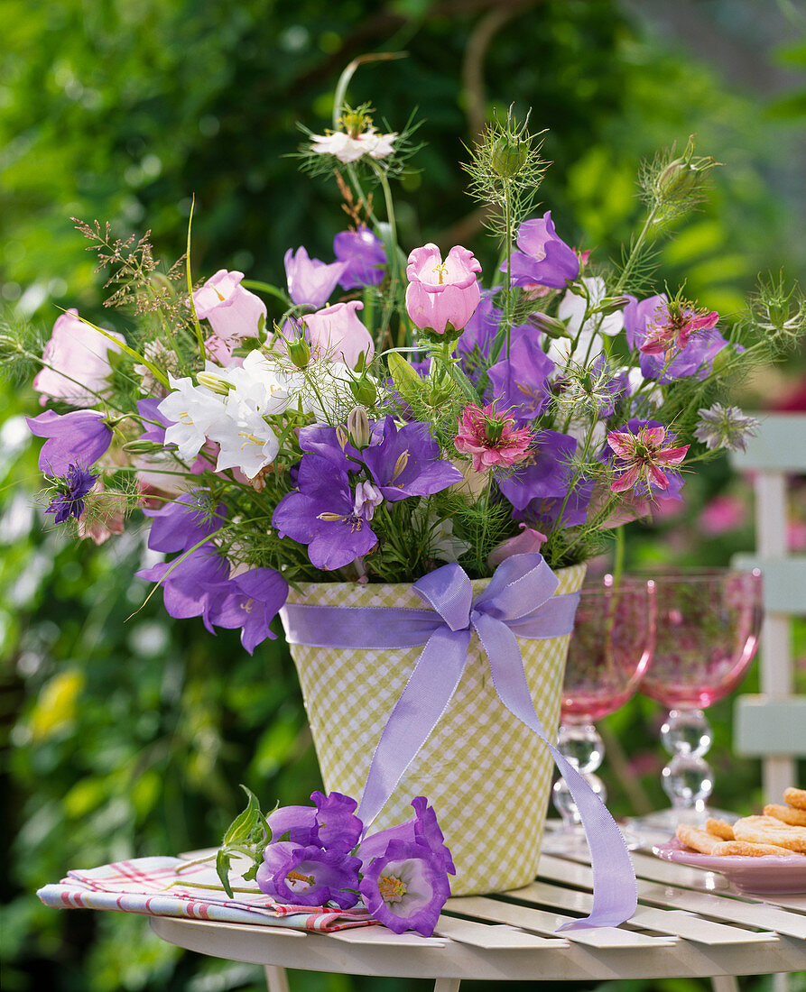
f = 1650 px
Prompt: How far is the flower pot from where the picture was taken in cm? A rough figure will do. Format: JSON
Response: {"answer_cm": 87}

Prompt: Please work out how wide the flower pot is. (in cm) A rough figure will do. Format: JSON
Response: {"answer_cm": 18}

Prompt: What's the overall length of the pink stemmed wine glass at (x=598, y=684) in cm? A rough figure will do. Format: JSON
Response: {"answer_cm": 17}

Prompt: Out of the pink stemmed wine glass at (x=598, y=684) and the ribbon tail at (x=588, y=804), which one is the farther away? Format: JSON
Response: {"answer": "pink stemmed wine glass"}

